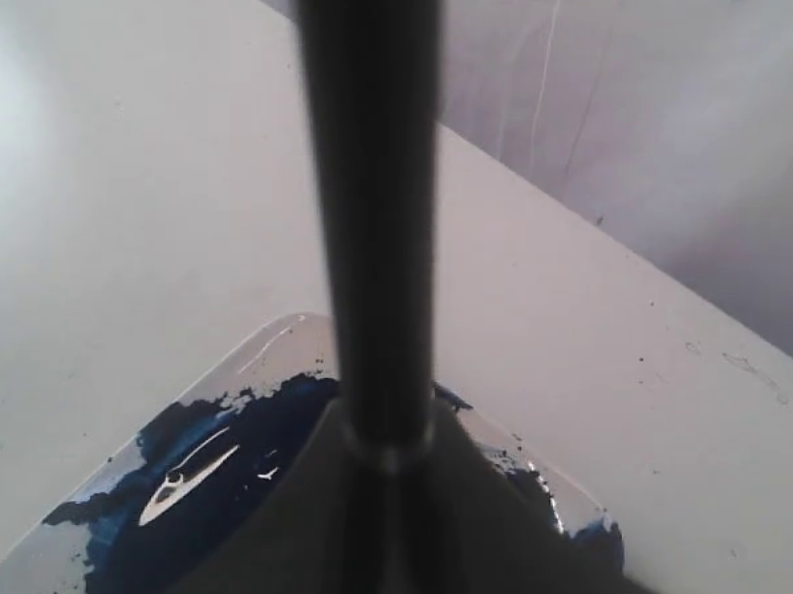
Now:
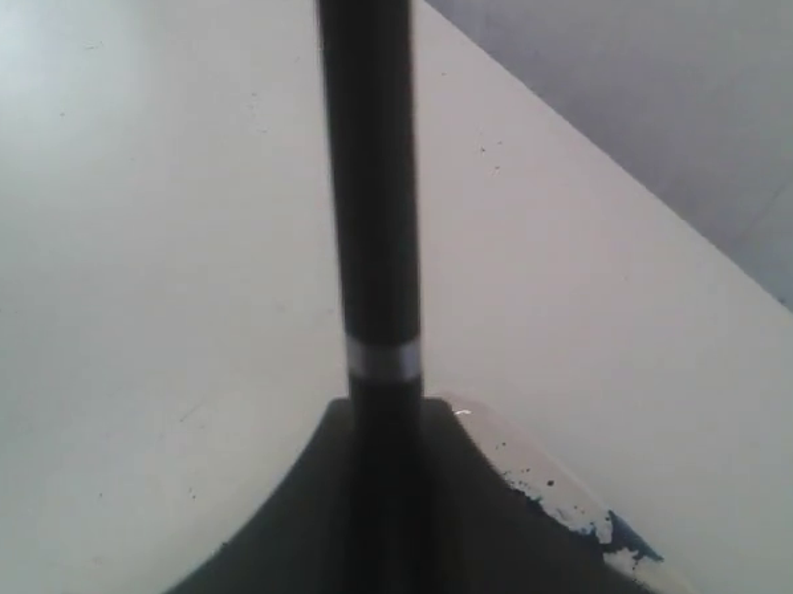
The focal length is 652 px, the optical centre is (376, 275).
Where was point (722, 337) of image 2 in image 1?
[531, 240]
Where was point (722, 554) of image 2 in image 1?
[531, 403]
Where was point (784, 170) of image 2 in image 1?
[570, 98]
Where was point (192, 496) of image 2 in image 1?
[83, 432]
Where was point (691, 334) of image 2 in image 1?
[506, 242]
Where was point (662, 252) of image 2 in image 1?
[482, 181]
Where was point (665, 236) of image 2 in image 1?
[485, 168]
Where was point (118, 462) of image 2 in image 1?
[13, 416]
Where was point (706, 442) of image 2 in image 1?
[518, 322]
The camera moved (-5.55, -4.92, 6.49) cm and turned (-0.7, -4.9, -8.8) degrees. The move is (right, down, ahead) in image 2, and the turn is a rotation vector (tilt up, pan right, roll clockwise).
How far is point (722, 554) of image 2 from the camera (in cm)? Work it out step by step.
Match in image 1: (531, 403)
Lens distortion: small
Corrected for the turn = (531, 403) rotated by (0.7, 4.9, 8.8) degrees = (569, 425)
Parallax in x = 569 − 722 = -153 px
Pixels from centre = 569 − 376 = 193 px
Depth = (focal length × move right − pixels from centre × move ahead) ÷ parallax = (652 × (-5.55) − 193 × 6.49) ÷ (-153) = (-3618.6 − 1252.57) ÷ (-153) = -4871.17 ÷ (-153) = 31.8 cm
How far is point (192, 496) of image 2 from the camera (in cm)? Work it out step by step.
Match in image 1: (83, 432)
Lens distortion: small
Corrected for the turn = (83, 432) rotated by (0.7, 4.9, 8.8) degrees = (129, 378)
Parallax in y = 378 − 496 = -118 px
Pixels from centre = 378 − 275 = 103 px
Depth = (focal length × move down − pixels from centre × move ahead) ÷ parallax = (652 × (-4.92) − 103 × 6.49) ÷ (-118) = (-3207.84 − 668.47) ÷ (-118) = -3876.31 ÷ (-118) = 32.9 cm
